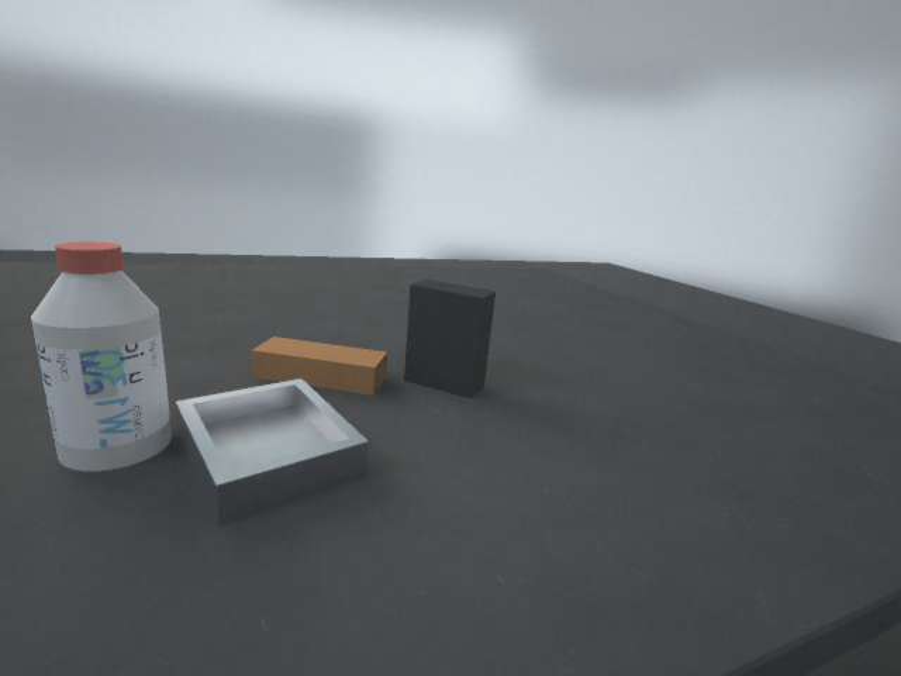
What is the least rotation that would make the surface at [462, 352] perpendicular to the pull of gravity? 90 deg.
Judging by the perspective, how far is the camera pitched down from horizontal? 18 deg.
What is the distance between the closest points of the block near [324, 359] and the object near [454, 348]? 1.7 cm.
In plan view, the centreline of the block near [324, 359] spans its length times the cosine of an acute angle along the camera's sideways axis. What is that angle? 8 deg.
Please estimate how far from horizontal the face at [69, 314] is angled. 56 deg.
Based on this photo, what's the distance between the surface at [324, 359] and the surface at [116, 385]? 16.0 cm.
